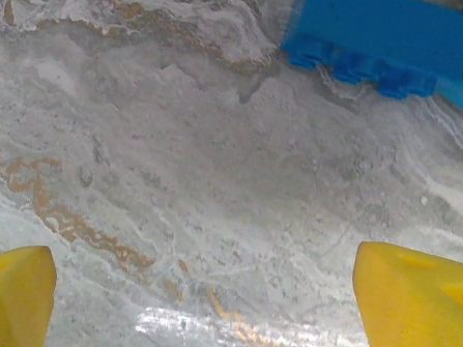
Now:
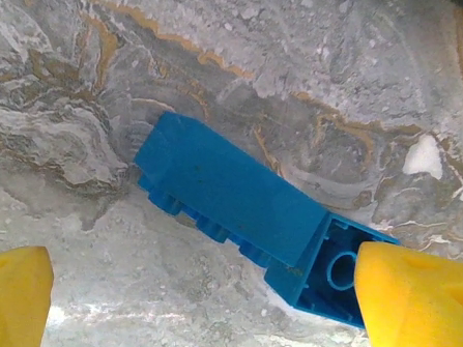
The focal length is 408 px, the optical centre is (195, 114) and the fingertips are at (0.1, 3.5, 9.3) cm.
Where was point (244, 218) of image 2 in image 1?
[395, 41]
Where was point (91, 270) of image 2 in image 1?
[249, 140]
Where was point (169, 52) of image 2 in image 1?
out of view
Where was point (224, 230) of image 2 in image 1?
[377, 61]
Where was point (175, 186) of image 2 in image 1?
[314, 27]
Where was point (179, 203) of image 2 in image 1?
[324, 43]
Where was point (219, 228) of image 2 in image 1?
[372, 61]
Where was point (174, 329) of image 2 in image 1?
[328, 205]
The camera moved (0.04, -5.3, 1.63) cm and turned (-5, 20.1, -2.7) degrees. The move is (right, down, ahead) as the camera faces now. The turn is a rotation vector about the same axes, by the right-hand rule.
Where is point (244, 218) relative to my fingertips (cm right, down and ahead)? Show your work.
Match in image 1: (395, 41)
Lens distortion: small
With the camera's turn undone = (395, 41) rotated by (5, -20.1, 2.7) degrees = (244, 18)
Disparity in y = 18 - 218 = -200 px
Pixels from centre = 18 - 114 = -96 px
Depth = (focal length × move down - pixels from centre × move ahead) / disparity = (408 × (-5.3) - (-96) × 1.63) / (-200) = (-2162.4 - (-156.48)) / (-200) = -2005.92 / (-200) = 10.0 cm
Right of the camera = (x - centre x) × depth / focal length = (244 - 195) × 10.0 / 408 = 1.2 cm
Down from the camera = (y - centre y) × depth / focal length = (218 - 114) × 10.0 / 408 = 2.5 cm
Offset = (right, down, depth) - fingertips = (1.2, 2.5, 10.0) - (0.1, 3.5, 9.3) = (1.1, -1.0, 0.7) cm
Between the fingers? maybe
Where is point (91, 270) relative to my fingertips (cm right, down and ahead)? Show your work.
Match in image 1: (249, 140)
Lens distortion: small
With the camera's turn undone = (249, 140) rotated by (5, -20.1, 2.7) degrees = (104, 103)
Disparity in y = 103 - 270 = -167 px
Pixels from centre = 103 - 114 = -11 px
Depth = (focal length × move down - pixels from centre × move ahead) / disparity = (408 × (-5.3) - (-11) × 1.63) / (-167) = (-2162.4 - (-17.93)) / (-167) = -2144.47 / (-167) = 12.8 cm
Right of the camera = (x - centre x) × depth / focal length = (91 - 195) × 12.8 / 408 = -3.3 cm
Down from the camera = (y - centre y) × depth / focal length = (270 - 114) × 12.8 / 408 = 4.9 cm
Offset = (right, down, depth) - fingertips = (-3.3, 4.9, 12.8) - (0.1, 3.5, 9.3) = (-3.4, 1.4, 3.5) cm
Between the fingers? no
